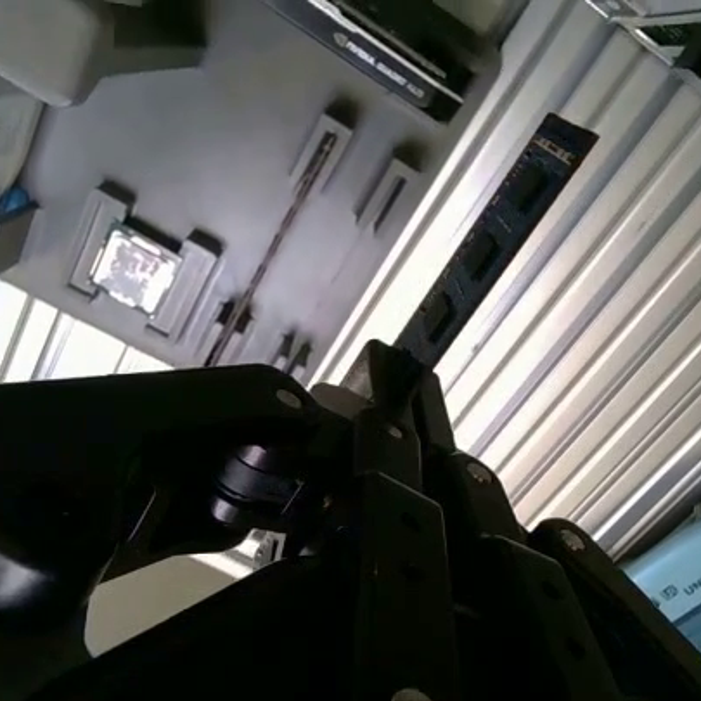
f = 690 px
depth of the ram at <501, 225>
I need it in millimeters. That's 143 millimeters.
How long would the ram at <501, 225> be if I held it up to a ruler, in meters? I'd guess 0.06 meters.
